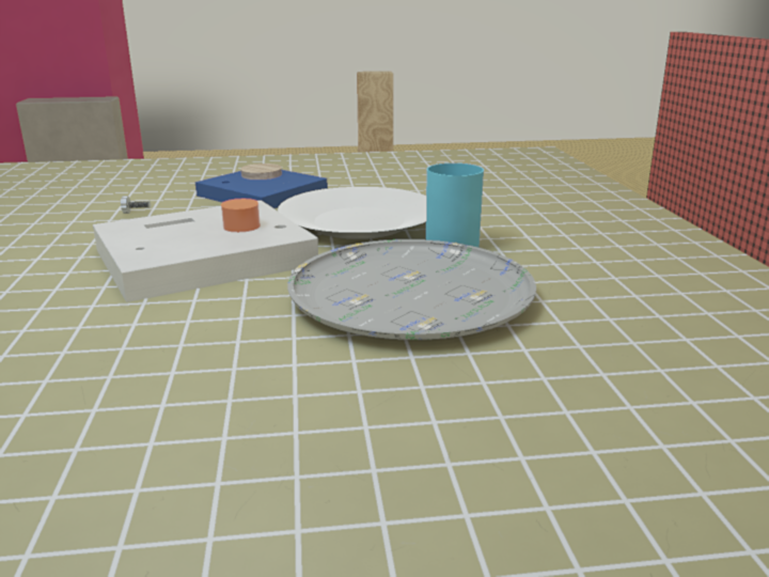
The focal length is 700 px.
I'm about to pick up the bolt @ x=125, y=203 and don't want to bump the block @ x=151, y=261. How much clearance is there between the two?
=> 10 centimetres
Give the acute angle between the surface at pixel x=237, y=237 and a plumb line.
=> 89°
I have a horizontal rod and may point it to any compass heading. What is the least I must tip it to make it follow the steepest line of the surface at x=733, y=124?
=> 90°
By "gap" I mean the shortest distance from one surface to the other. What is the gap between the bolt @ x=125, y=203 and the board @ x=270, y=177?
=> 7 centimetres
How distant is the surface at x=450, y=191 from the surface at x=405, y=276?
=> 9 centimetres
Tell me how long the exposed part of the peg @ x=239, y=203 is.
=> 2 centimetres
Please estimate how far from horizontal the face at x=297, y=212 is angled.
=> 21°
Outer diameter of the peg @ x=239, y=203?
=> 3 centimetres
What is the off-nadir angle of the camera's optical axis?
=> 67°
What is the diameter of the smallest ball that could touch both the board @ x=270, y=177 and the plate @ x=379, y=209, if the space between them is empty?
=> 3 centimetres
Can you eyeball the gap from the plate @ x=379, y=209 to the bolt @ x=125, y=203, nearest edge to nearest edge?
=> 15 centimetres
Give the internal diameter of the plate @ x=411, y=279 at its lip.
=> 18 centimetres
